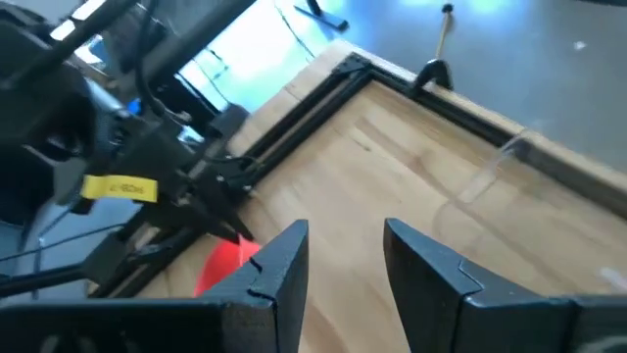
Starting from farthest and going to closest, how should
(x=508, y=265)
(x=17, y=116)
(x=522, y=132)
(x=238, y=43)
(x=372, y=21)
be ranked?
(x=238, y=43) > (x=372, y=21) > (x=522, y=132) > (x=508, y=265) > (x=17, y=116)

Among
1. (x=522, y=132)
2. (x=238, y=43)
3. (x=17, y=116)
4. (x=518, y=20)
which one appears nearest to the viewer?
(x=17, y=116)

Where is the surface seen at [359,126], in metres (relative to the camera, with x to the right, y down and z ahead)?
(0.071, -0.091, 0.562)

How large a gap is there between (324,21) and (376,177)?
2350 millimetres

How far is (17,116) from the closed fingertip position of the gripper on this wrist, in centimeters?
22.2

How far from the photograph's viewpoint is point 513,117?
1398 millimetres

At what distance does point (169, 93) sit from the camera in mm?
830

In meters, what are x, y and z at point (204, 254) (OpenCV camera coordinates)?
(-0.207, 0.139, 0.572)

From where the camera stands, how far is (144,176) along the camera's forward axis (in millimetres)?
253

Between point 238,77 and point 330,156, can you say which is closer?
point 330,156

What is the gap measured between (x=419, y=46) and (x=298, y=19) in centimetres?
127.3

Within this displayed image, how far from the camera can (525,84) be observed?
144.9 centimetres

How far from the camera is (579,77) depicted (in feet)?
4.444

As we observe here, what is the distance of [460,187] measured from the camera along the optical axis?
42.4 cm

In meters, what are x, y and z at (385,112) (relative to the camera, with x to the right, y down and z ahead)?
(0.115, -0.113, 0.551)

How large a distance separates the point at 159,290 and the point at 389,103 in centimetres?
53.6

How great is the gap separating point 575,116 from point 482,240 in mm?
1281

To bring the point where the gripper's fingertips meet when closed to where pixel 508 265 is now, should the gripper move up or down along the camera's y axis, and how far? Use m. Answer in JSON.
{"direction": "down", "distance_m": 0.080}

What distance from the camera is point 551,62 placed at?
145.0 centimetres

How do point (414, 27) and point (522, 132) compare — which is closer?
point (522, 132)

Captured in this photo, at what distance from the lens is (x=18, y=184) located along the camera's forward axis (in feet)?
8.562

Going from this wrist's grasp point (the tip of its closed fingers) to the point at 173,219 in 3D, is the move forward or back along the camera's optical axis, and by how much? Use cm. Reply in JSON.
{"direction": "forward", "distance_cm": 15.8}

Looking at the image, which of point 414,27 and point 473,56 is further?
point 414,27

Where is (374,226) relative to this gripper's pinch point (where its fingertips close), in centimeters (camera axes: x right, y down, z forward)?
(6.9, 5.0, 34.3)

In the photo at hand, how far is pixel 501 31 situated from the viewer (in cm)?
166.7

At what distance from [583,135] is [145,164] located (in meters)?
1.538

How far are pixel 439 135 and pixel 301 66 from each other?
201.5 cm
